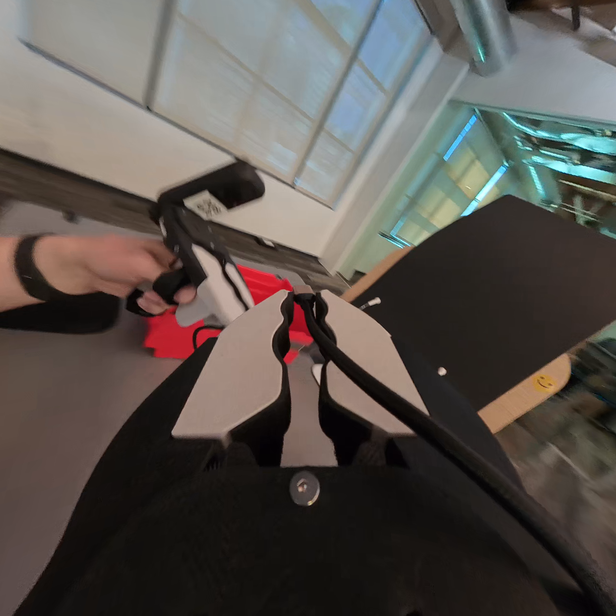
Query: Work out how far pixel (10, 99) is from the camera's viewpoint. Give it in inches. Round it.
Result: Somewhere near 71 inches.
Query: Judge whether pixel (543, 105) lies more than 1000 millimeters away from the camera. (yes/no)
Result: Yes
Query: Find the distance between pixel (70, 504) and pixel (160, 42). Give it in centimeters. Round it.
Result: Estimated: 296 centimeters.
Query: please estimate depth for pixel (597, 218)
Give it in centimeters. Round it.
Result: Roughly 477 centimeters.
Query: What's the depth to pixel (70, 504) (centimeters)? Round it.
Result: 25 centimeters.
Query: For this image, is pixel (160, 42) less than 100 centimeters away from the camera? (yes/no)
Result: No
